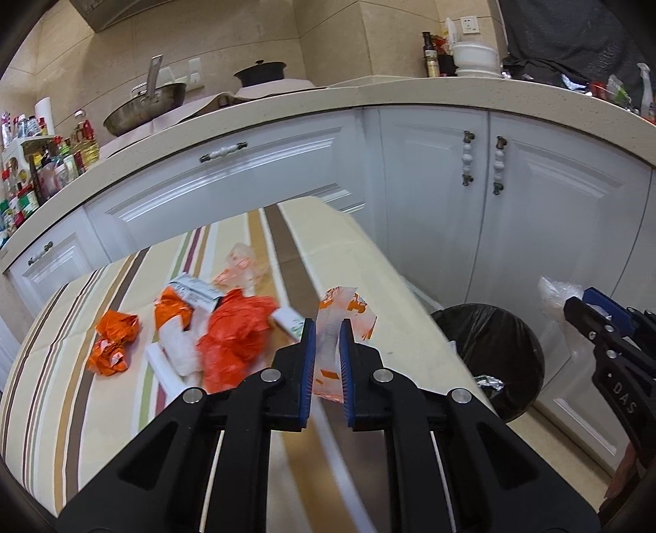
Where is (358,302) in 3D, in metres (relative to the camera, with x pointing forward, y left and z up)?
(0.121, -0.015, -0.018)

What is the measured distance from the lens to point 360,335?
0.130 m

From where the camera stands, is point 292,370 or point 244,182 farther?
point 244,182

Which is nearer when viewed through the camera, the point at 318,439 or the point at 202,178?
the point at 318,439

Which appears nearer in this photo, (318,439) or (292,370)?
(292,370)

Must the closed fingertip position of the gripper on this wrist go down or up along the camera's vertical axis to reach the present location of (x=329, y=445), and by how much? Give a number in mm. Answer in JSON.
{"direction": "down", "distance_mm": 75}

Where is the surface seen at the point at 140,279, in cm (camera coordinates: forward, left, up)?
(32.9, 30.6, -2.3)

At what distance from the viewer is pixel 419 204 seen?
2.110 ft

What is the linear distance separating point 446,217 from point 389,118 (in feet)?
1.002

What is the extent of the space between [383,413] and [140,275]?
0.434m

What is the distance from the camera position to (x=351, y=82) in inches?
29.64

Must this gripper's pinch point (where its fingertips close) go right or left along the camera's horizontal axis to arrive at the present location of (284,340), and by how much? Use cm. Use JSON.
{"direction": "left", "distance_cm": 3.6}

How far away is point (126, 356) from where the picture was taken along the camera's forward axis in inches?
7.70

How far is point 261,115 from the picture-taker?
0.510m

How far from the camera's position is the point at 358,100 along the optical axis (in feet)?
1.993

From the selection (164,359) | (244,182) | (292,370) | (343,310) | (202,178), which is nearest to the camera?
(292,370)

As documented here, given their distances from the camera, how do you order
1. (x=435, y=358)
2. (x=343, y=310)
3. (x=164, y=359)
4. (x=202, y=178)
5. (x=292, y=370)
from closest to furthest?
1. (x=292, y=370)
2. (x=343, y=310)
3. (x=435, y=358)
4. (x=164, y=359)
5. (x=202, y=178)

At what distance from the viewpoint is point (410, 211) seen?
0.693m

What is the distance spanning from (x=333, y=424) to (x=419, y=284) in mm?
724

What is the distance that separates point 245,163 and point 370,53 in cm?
57.1

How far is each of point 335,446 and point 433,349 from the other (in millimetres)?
99

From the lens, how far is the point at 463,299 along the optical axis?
24.83 inches

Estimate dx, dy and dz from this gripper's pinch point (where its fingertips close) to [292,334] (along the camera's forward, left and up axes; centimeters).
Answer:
(6.5, 2.8, -2.1)

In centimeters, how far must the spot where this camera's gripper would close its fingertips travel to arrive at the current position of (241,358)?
7.5

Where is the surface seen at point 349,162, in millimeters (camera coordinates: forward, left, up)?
(715, -61, 309)

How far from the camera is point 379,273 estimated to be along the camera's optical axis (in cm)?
25.4

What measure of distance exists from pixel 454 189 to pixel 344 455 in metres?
0.566
